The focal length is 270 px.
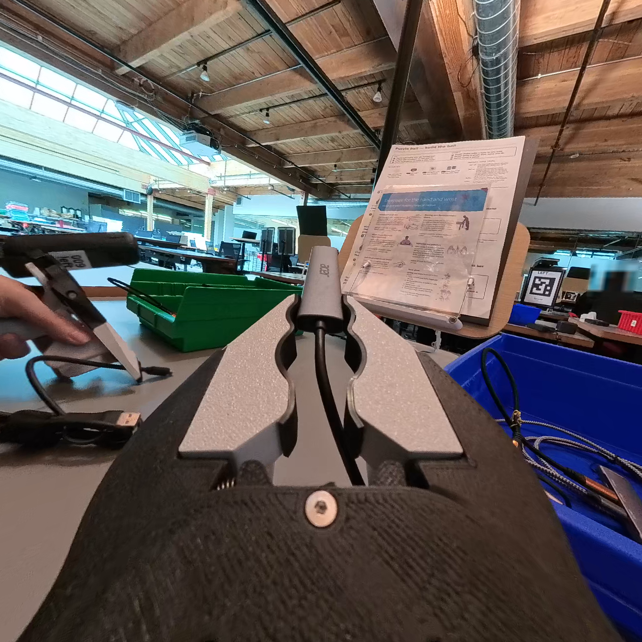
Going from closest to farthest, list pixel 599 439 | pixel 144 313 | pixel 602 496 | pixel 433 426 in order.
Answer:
pixel 433 426, pixel 602 496, pixel 599 439, pixel 144 313

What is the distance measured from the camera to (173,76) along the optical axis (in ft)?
14.080

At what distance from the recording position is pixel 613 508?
0.656 feet

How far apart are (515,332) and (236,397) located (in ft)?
5.968

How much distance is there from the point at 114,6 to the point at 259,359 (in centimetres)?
533.8

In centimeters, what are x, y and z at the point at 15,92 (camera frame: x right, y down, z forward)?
(-476.7, -355.7, 419.9)

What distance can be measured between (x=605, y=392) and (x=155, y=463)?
0.466m

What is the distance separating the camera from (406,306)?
19.49 inches

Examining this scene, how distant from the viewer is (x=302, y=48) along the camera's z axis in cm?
286.2

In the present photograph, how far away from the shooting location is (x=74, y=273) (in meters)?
0.798

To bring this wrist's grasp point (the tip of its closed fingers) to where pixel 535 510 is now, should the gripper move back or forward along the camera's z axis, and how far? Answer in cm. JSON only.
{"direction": "back", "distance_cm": 10.0}

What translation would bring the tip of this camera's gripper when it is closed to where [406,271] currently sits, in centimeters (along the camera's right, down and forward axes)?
(16.7, -8.3, 37.3)

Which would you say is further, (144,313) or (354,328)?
(144,313)

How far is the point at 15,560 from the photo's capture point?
0.131m

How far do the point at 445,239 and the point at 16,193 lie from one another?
292.02 inches

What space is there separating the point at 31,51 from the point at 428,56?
4809mm

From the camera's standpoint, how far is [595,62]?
2.913 m

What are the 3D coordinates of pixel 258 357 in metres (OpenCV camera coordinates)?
(-0.021, 0.012, 0.090)

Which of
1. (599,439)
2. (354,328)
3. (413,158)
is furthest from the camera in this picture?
(413,158)

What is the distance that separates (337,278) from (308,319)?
0.039 m

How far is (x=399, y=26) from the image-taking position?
166.7 centimetres

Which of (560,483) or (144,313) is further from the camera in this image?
(144,313)

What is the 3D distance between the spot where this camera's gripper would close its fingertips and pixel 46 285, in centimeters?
29.4

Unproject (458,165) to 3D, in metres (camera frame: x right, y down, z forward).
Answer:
(0.300, -0.340, 0.587)

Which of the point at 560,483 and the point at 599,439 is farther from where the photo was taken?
the point at 599,439

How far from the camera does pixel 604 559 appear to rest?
131 mm

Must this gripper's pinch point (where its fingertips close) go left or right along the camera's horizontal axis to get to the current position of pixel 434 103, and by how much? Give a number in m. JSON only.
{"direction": "right", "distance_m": 1.245}
